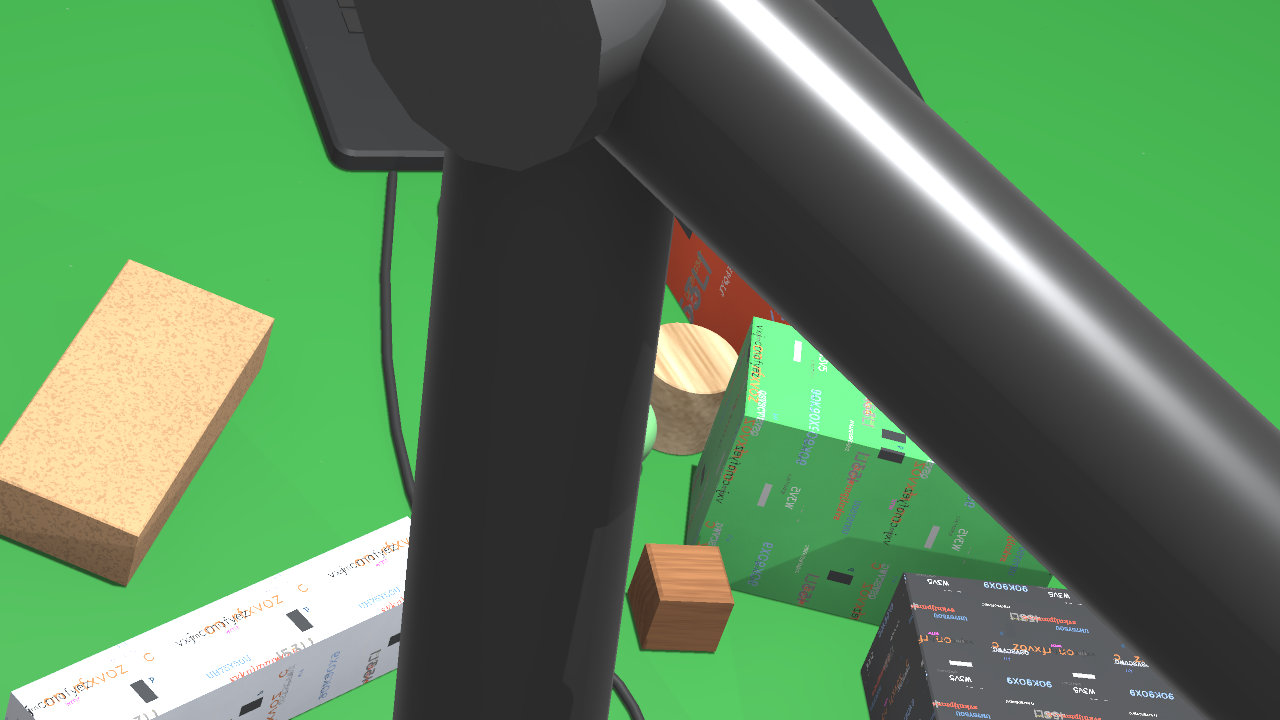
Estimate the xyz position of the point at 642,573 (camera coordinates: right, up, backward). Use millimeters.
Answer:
(1, -88, -1568)

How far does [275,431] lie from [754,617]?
217 mm

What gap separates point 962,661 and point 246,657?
288 millimetres

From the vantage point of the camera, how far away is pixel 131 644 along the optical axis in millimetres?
1433

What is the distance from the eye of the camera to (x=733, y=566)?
159.6cm

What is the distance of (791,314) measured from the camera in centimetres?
94.4

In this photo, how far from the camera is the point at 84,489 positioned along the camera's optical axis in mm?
1507

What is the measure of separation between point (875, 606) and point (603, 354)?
610mm

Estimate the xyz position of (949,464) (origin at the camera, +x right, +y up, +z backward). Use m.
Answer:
(0.076, -0.026, -0.932)

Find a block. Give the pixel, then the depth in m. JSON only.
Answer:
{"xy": [680, 597], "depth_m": 1.547}

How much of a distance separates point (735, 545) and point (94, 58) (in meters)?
0.40

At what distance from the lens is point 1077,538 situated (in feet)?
2.99

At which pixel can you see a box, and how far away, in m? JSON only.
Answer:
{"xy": [127, 420], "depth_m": 1.542}

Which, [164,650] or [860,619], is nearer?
[164,650]

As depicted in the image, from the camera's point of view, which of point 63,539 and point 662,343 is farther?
point 662,343

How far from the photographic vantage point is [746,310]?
168.0 centimetres

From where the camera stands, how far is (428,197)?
68.69 inches

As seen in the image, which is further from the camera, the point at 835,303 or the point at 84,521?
the point at 84,521

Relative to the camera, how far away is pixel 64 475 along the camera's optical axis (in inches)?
59.45
